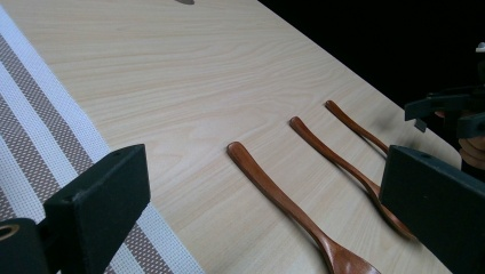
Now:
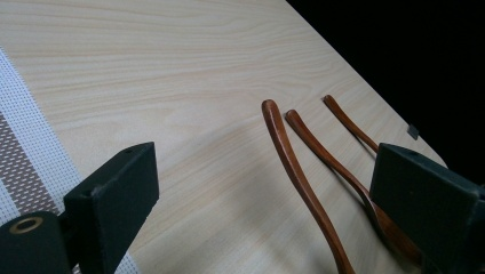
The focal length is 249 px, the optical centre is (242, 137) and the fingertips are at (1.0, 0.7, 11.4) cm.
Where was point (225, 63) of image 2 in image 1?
[234, 84]
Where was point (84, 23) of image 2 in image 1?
[121, 68]
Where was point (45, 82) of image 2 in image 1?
[101, 117]
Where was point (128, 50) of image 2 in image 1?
[156, 85]
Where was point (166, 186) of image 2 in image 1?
[195, 185]
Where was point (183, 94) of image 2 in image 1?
[201, 113]
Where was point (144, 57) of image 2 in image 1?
[168, 88]
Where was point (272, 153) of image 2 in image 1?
[279, 155]
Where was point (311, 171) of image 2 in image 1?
[316, 167]
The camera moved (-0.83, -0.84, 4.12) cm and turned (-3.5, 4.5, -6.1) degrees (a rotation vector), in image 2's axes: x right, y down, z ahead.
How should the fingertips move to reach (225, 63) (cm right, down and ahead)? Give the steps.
In image 1: (234, 84)
Lens distortion: small
With the camera's turn undone = (234, 84) rotated by (3.5, -4.5, 6.1) degrees = (221, 66)
Disparity in x = 221 − 225 = -4 px, too small to triangulate
Estimated depth ≈ 25.5 cm
Right of the camera = (x − centre x) × depth ÷ focal length = (225 − 242) × 25.5 ÷ 249 = -1.7 cm
Down from the camera = (y − centre y) × depth ÷ focal length = (63 − 137) × 25.5 ÷ 249 = -7.6 cm
From the fingertips = (right, down, depth) − fingertips = (-1.7, -7.6, 25.5) − (1.0, 0.7, 11.4) = (-2.7, -8.3, 14.1) cm
Between the fingers? no
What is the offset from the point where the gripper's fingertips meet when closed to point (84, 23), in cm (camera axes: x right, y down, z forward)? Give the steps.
In image 1: (121, 68)
Lens distortion: small, but there's too little parallax to triangulate reliably
Estimated depth ≈ 18.6 cm
Right of the camera ≈ -12.0 cm
Down from the camera ≈ -8.6 cm
From the fingertips = (right, down, depth) − fingertips = (-12.0, -8.6, 18.6) − (1.0, 0.7, 11.4) = (-13.0, -9.3, 7.2) cm
Between the fingers? no
